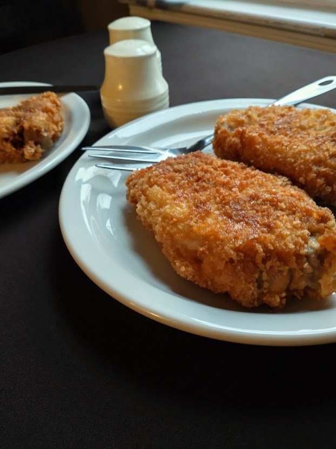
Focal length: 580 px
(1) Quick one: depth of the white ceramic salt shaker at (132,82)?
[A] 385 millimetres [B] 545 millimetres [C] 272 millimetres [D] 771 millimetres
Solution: B
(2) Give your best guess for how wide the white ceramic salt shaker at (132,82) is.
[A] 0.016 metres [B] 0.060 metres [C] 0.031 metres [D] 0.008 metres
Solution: B
